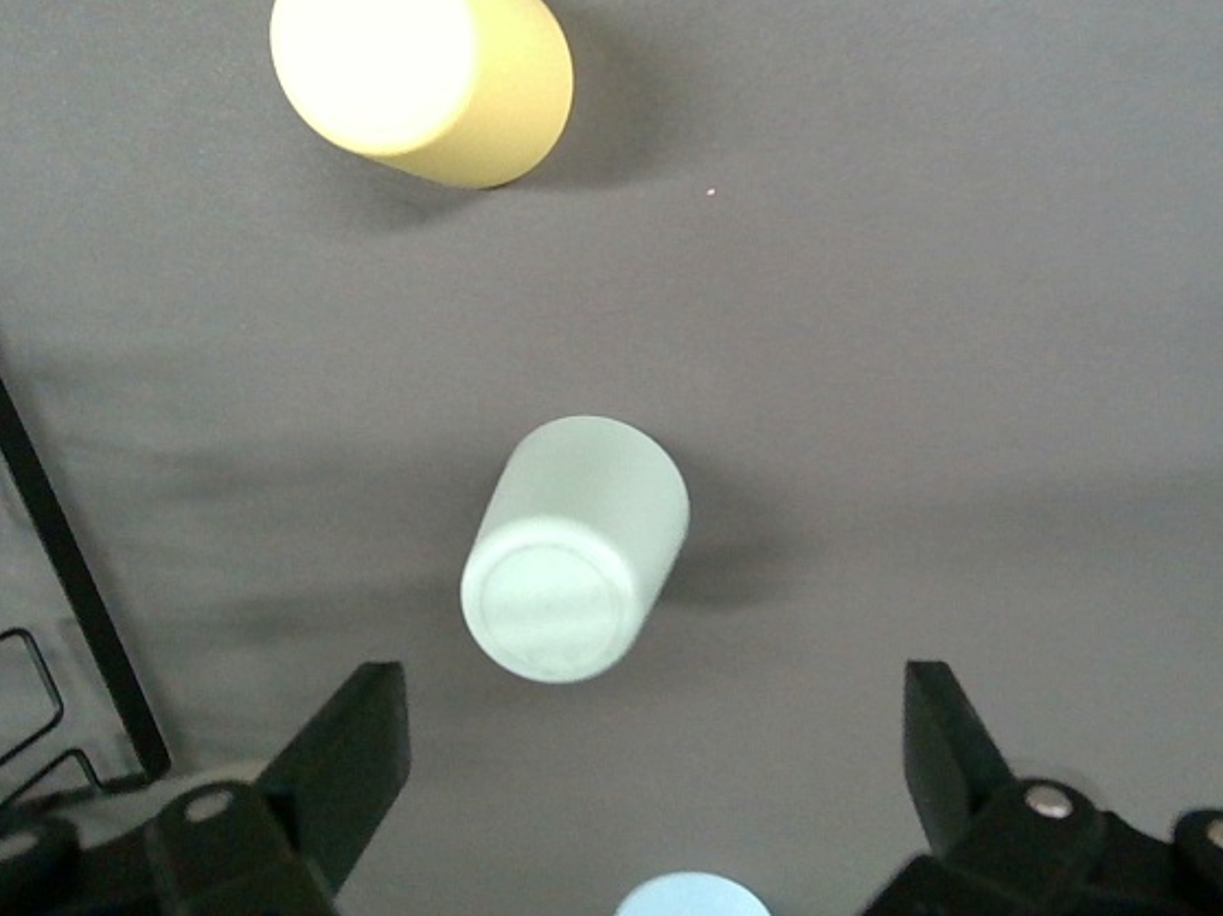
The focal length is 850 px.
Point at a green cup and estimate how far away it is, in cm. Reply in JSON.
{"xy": [575, 551], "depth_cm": 25.2}
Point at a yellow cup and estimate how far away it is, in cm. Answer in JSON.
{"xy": [421, 60], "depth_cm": 22.3}
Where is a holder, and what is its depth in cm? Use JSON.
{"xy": [64, 566], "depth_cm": 34.8}
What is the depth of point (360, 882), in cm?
38.7
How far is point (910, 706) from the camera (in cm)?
14.2
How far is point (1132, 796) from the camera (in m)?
0.37
